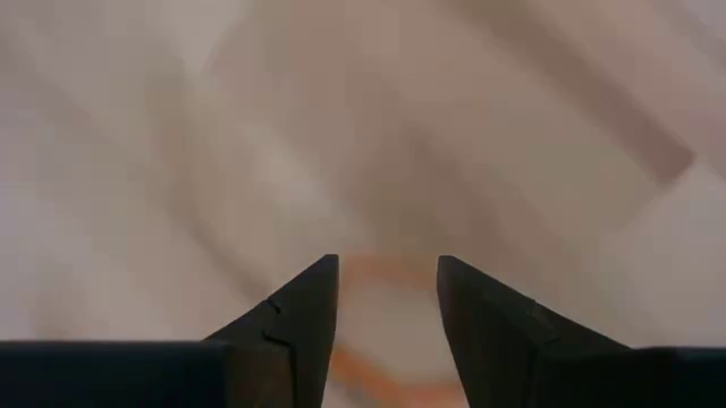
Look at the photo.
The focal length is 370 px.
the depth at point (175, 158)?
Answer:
0.144 metres
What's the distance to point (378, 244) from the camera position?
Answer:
0.135 metres
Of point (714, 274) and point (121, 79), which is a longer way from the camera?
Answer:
Point (121, 79)
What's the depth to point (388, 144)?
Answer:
0.132 metres
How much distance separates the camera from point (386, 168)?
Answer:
0.132 metres
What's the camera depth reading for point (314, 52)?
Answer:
0.133 metres
